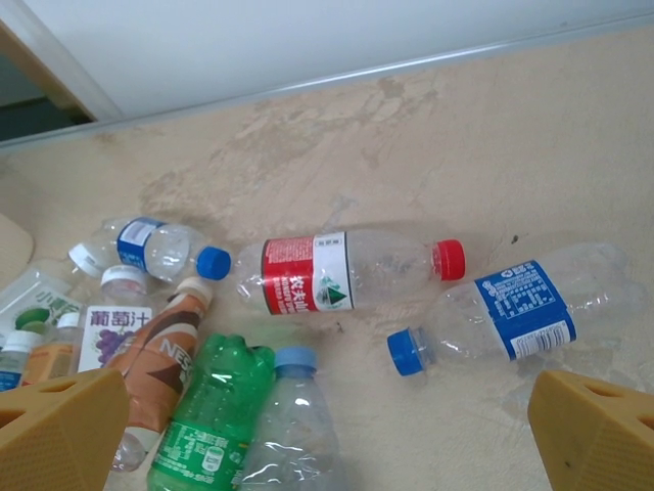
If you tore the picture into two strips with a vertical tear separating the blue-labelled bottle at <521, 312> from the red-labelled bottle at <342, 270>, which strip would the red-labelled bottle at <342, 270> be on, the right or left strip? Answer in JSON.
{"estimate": "left"}
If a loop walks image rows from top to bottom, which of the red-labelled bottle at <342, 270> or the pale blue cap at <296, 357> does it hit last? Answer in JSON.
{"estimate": "the pale blue cap"}
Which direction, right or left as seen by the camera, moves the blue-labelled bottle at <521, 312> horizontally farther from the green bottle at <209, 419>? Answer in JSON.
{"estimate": "right"}
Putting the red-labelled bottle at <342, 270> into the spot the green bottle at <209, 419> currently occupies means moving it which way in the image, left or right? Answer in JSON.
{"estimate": "left"}
